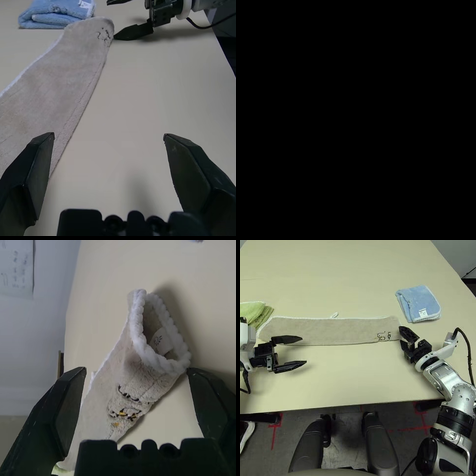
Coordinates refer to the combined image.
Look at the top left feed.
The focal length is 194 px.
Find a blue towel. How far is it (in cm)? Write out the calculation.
Pixel: (56, 13)
Edge pixels: (20, 14), (93, 14)
Size in the image = 93 - 20 = 73 px
Physical size ≈ 18.1 cm
Distance from the camera = focal length · physical size / size in the image = 194 · 18.1 / 73 = 48.1 cm
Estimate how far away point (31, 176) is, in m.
0.080
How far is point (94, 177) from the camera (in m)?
0.182
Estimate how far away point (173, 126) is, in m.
0.222
